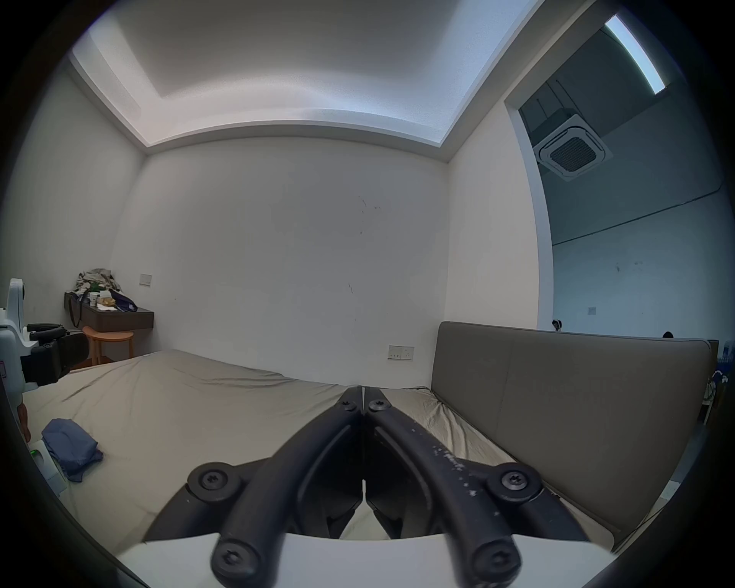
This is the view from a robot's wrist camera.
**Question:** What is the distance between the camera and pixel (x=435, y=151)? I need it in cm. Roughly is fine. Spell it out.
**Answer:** One hundred fifty-one centimetres

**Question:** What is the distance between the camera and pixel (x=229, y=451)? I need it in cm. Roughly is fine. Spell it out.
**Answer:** Forty-eight centimetres

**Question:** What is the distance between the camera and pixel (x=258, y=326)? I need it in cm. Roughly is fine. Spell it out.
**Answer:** One hundred thirty-four centimetres

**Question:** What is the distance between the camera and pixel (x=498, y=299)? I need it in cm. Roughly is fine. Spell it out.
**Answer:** Ninety-three centimetres

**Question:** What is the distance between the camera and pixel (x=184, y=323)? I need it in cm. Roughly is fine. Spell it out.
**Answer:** One hundred twenty-six centimetres

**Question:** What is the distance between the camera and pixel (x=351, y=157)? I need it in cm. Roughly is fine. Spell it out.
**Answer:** One hundred fifty centimetres

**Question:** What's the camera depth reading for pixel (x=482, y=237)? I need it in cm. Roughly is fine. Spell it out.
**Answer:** One hundred eleven centimetres

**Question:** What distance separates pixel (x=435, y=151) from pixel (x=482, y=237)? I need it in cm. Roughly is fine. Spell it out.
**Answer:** Ninety-five centimetres

